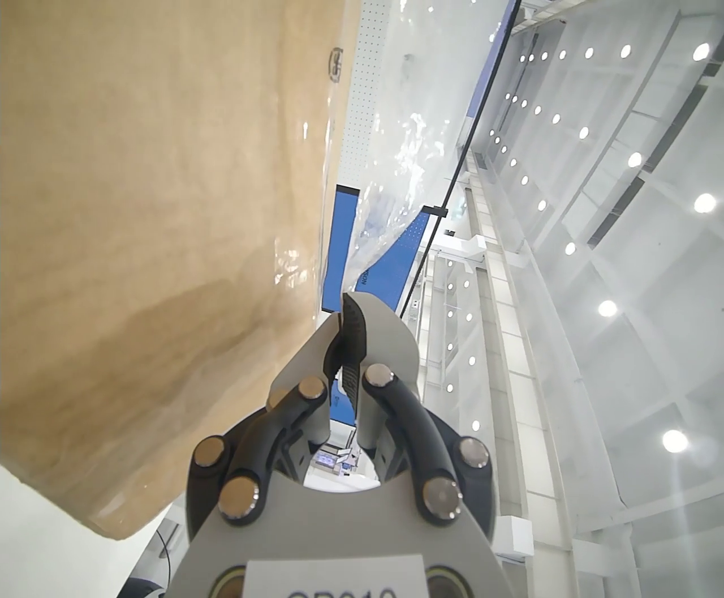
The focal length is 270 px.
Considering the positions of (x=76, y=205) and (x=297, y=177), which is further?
(x=297, y=177)

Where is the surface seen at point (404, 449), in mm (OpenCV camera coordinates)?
(14, 36, 70)

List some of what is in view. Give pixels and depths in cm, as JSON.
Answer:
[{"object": "box wall", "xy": [168, 225], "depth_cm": 6.6}]

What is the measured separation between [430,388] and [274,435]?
7.302 m

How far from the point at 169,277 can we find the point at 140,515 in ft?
0.298

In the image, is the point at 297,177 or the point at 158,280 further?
the point at 297,177

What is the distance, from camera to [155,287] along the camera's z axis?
7.0 centimetres

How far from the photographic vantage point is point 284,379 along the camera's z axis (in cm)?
9.1

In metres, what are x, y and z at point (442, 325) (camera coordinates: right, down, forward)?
(2.404, 0.449, 7.083)

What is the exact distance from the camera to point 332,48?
0.086 metres

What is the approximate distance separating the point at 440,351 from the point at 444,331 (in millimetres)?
517

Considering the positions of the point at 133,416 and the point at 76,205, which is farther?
the point at 133,416

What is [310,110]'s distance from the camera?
0.293 feet

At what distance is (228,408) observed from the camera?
0.120 metres

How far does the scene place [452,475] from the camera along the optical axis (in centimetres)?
6.2

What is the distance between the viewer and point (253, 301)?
10.7cm

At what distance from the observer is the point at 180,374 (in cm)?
8.9

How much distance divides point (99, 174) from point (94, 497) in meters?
0.090
